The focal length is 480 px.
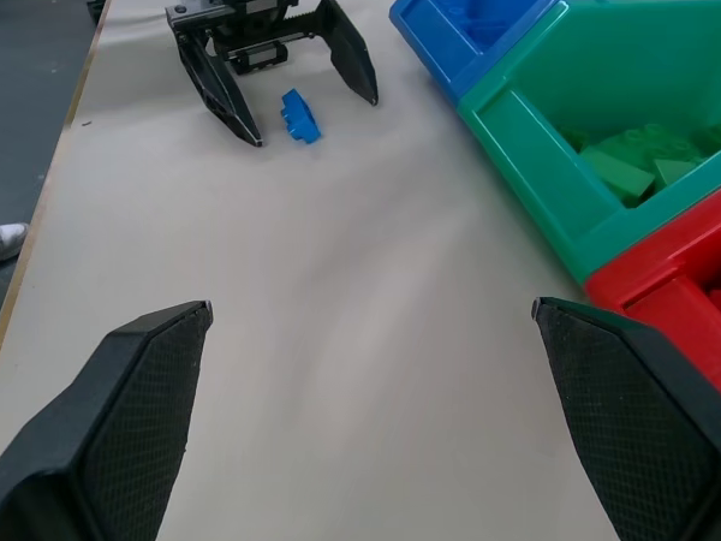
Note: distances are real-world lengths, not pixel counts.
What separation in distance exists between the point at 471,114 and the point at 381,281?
4.01 inches

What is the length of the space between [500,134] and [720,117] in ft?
0.51

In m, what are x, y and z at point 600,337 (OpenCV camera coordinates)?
(0.040, 0.011, 0.079)

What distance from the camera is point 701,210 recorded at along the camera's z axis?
0.523 ft

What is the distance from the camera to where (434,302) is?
210 millimetres

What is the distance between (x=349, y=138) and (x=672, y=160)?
0.17 meters

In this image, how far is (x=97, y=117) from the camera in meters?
0.27

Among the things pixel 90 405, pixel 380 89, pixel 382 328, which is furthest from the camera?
pixel 380 89

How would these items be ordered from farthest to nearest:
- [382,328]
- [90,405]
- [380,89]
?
[380,89]
[382,328]
[90,405]

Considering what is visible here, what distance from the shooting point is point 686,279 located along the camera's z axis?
161 mm

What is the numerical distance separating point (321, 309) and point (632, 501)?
14.8cm

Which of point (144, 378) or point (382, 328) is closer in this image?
point (144, 378)

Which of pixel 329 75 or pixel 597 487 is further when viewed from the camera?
pixel 329 75

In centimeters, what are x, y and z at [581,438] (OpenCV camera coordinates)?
(3.9, 3.0, 8.4)

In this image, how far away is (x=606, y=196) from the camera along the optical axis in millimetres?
189

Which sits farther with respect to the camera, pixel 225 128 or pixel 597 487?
pixel 225 128

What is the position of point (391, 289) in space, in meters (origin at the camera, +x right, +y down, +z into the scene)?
(0.014, 0.008, 0.214)

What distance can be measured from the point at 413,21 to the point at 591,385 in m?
0.28

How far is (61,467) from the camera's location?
52 mm

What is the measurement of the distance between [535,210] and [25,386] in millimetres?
216

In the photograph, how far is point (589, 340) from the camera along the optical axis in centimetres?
8.3

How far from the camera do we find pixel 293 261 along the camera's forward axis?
0.22m

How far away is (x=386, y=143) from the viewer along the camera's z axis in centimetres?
27.7
